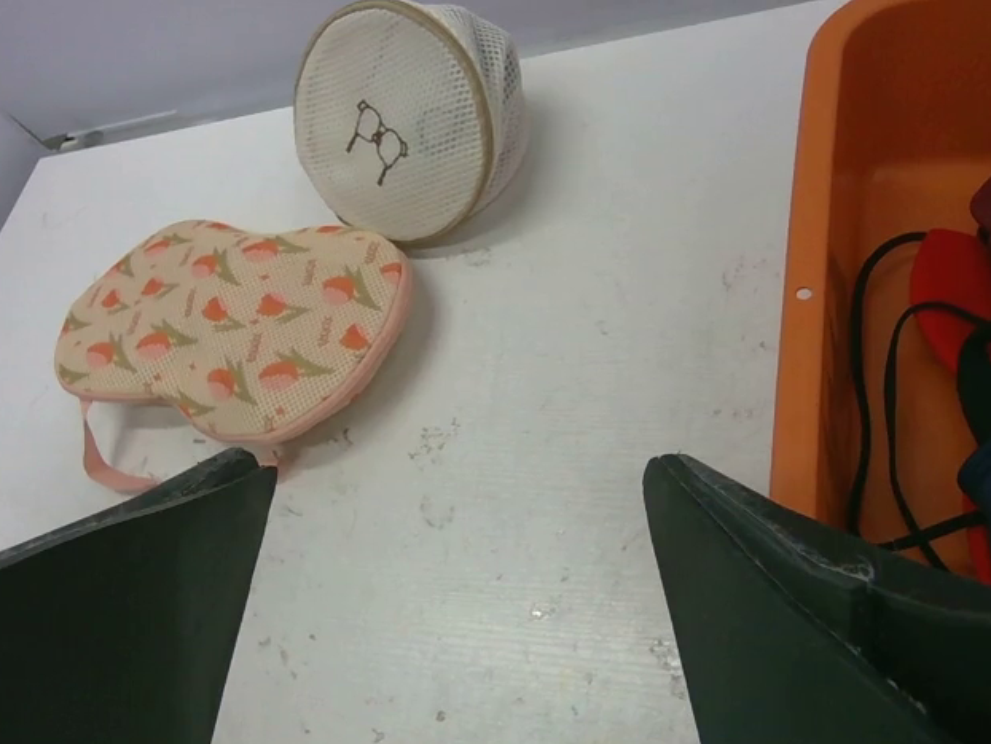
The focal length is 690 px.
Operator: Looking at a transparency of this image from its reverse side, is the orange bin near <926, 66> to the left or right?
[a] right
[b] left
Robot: [b]
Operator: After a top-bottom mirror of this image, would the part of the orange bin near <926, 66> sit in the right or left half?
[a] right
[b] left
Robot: [a]
